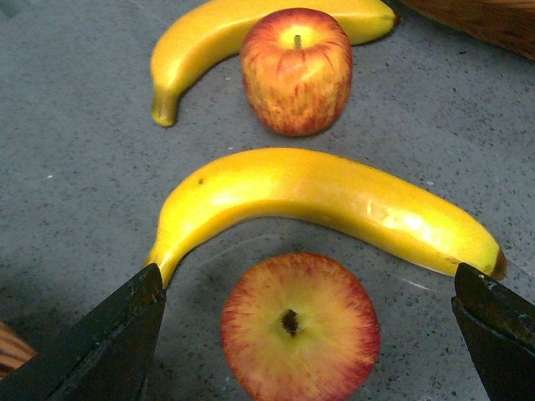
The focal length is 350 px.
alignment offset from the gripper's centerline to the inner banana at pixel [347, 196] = 3.1 cm right, 2.2 cm down
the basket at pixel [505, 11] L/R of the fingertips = Right
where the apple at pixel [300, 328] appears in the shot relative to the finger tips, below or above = Below
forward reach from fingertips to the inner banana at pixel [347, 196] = 8.0 cm
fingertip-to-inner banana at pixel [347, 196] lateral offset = 3.1 cm right
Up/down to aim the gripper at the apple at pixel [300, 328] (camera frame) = Down
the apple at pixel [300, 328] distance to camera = 13.6 cm
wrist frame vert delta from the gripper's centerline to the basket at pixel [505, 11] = 6.0 cm up
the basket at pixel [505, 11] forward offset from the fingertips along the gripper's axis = 16.8 cm
